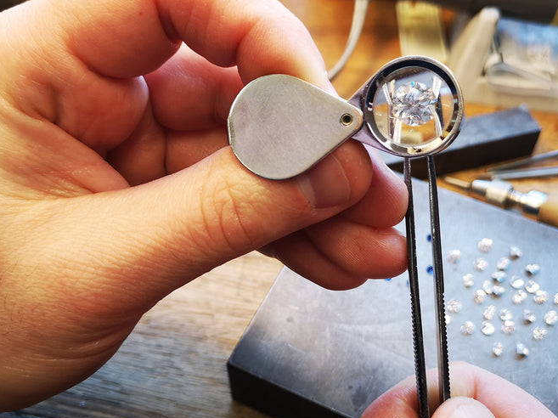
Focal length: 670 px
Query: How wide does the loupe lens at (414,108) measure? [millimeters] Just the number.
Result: 23
